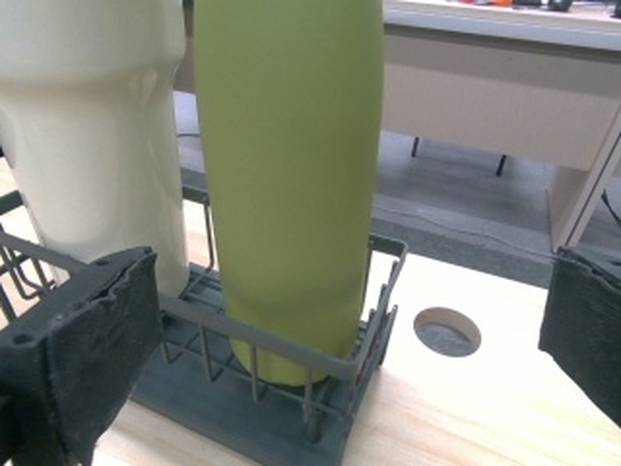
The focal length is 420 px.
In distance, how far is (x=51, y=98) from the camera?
0.531 feet

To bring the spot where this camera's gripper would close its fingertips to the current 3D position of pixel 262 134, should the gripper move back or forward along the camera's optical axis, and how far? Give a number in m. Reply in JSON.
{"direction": "forward", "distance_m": 0.022}

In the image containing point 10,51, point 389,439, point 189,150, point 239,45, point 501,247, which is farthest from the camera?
point 189,150

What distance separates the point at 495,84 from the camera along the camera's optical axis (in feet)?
4.246

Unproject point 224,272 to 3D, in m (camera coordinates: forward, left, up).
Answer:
(0.187, 0.038, -0.018)

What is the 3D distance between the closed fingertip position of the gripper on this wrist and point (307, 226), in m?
0.043

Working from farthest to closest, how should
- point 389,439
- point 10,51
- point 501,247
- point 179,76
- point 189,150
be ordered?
point 189,150, point 179,76, point 501,247, point 389,439, point 10,51

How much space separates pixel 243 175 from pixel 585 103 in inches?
55.66

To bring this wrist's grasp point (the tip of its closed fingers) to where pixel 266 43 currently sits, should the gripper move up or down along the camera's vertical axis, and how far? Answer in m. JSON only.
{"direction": "up", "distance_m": 0.062}

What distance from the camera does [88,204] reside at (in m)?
0.194

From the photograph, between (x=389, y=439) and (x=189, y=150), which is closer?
(x=389, y=439)

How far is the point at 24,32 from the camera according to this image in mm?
144

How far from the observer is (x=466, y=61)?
4.227ft

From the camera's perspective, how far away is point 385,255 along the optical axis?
1.288 ft

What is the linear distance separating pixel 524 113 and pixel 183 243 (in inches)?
53.11

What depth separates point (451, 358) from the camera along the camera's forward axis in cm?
29.6

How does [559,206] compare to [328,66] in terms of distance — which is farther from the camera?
[559,206]

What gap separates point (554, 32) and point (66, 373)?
1.401 m

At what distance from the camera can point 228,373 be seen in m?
0.246

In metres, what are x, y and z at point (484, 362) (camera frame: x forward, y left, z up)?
(0.294, -0.122, -0.090)

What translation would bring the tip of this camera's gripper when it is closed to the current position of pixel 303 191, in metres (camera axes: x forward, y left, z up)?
(0.032, 0.011, 0.023)

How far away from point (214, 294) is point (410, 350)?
142 mm

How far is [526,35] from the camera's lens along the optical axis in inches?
46.00

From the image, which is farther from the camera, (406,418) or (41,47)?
(406,418)

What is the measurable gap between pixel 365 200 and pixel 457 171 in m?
2.007

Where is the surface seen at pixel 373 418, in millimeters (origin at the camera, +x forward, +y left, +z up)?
(253, -38, -112)
